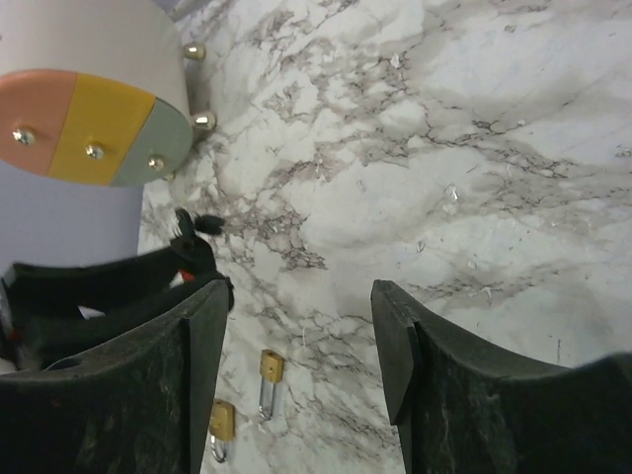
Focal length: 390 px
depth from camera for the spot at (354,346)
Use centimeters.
About 33.3 centimeters.
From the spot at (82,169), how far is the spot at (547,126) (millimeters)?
Close to 559 millimeters.
